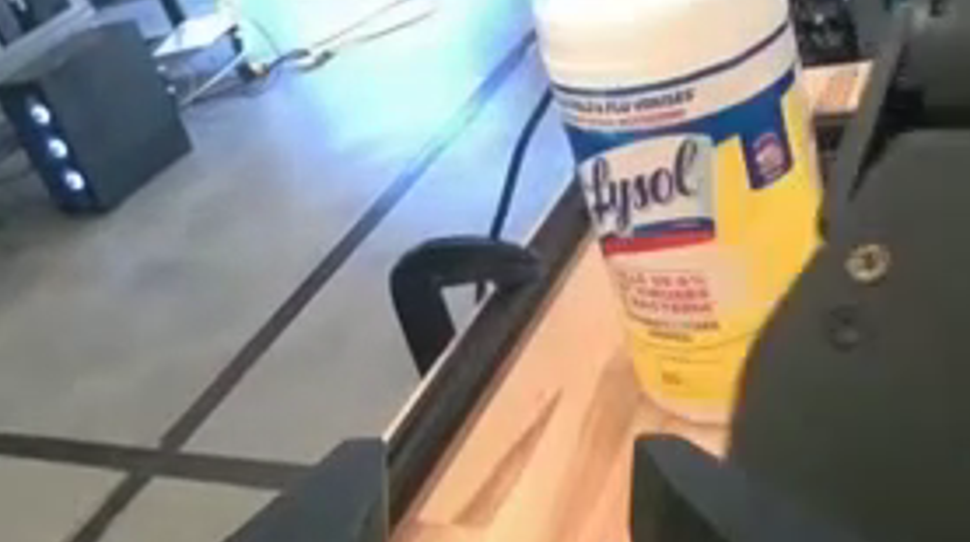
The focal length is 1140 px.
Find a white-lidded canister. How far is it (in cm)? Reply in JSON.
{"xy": [670, 47], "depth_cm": 45.0}
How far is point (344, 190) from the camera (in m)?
3.28
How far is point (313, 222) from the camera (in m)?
3.16
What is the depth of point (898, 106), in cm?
21.2
